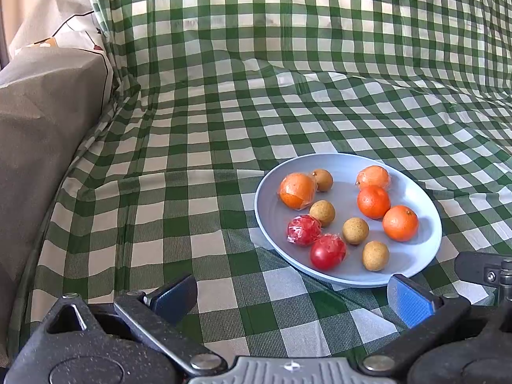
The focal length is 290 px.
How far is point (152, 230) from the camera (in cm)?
27.3
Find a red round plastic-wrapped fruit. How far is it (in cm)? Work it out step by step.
Position in the image: (303, 229)
Opposite edges: (287, 230), (320, 230)
Size in the image = 320 - 287 = 33 px
Actual size ~ 3.0 cm
Distance from the camera = focal length * actual size / size in the image = 290 * 3.0 / 33 = 26.4 cm
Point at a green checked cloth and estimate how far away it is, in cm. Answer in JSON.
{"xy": [250, 57], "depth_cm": 57.4}
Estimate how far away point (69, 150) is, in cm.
30.2
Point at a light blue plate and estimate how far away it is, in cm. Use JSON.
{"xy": [411, 256], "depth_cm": 27.1}
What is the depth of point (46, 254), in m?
0.200
